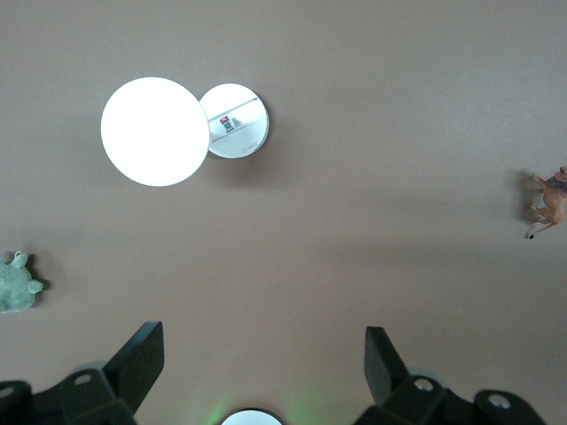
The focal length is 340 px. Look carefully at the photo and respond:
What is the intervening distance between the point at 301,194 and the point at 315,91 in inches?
6.80

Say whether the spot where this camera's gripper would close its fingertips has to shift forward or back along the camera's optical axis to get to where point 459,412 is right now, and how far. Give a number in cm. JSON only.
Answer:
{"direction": "back", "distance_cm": 6.4}

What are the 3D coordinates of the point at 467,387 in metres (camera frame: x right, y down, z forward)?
(0.349, 0.330, 0.657)

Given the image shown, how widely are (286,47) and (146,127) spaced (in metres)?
0.30

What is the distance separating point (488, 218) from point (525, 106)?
19.1 centimetres

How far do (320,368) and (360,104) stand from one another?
0.49 m

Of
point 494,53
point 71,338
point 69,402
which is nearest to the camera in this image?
point 69,402

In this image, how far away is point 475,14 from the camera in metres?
0.54

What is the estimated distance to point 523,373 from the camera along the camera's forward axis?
2.119 ft

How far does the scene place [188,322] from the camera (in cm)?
65.7

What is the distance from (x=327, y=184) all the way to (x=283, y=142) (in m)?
0.10

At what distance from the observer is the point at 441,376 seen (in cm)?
65.5

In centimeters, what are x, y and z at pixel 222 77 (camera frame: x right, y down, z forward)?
(-10.5, -23.1, 56.8)

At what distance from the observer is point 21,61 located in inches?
22.66

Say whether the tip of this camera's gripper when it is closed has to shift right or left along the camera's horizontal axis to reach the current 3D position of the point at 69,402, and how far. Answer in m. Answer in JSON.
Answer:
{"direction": "left", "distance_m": 0.050}

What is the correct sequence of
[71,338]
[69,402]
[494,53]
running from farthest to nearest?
1. [71,338]
2. [494,53]
3. [69,402]

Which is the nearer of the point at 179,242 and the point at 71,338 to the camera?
the point at 179,242

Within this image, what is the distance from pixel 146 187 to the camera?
0.61 metres

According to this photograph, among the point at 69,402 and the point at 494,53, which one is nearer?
the point at 69,402

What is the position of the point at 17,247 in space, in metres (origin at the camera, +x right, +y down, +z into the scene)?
(-0.508, 0.059, 0.643)

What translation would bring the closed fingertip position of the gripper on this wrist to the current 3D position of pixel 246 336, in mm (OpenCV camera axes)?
(-65, 167, 492)

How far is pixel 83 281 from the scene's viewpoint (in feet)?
2.13

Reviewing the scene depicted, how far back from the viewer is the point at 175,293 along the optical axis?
2.122 ft

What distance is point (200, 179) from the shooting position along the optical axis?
1.978 feet

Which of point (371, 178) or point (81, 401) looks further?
point (371, 178)

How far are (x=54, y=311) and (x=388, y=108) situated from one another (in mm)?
729

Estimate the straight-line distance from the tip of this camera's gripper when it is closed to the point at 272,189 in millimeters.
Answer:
450
